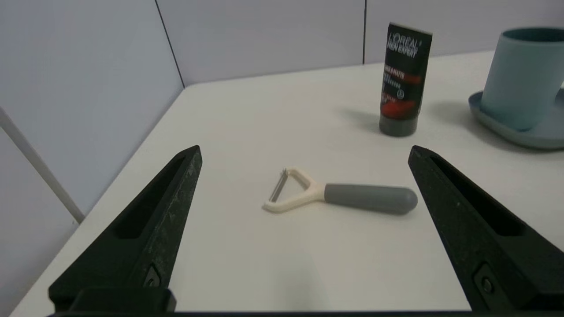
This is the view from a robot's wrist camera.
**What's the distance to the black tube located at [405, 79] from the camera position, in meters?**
Approximately 0.318 meters

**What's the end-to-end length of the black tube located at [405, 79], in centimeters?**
Approximately 12.7 centimeters

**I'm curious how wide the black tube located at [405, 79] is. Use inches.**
Approximately 2.0 inches

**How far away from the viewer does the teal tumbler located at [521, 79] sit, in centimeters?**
Approximately 30.6 centimeters

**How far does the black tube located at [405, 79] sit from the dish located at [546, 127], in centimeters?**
Approximately 18.6 centimeters

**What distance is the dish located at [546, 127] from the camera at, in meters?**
Approximately 0.336 meters

